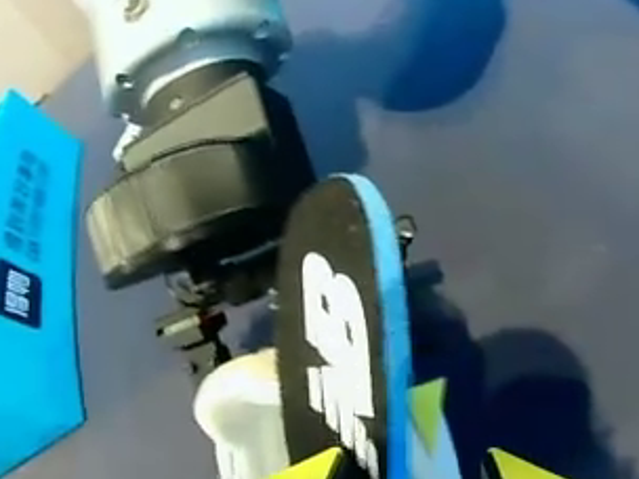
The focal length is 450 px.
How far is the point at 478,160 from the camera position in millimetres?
268

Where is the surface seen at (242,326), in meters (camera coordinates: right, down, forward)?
(-0.053, 0.057, 0.292)

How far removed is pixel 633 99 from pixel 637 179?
0.069 meters

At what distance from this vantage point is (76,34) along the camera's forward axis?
5.515 ft

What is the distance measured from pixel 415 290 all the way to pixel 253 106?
0.466 feet

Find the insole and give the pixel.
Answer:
(345, 379)

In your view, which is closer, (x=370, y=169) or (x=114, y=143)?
(x=370, y=169)

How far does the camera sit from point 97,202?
125 millimetres

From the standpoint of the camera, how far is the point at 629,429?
16.6 centimetres

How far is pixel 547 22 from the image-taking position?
0.296 metres

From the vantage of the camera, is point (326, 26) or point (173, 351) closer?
point (173, 351)

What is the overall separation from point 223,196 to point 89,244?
363 millimetres

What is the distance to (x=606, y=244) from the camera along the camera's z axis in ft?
0.690

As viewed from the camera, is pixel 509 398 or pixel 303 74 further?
pixel 303 74

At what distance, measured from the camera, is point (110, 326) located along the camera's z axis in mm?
355

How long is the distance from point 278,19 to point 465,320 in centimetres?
18.1

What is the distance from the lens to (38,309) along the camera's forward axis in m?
0.346

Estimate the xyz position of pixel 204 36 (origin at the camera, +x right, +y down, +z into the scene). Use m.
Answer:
(-0.050, -0.083, 0.167)
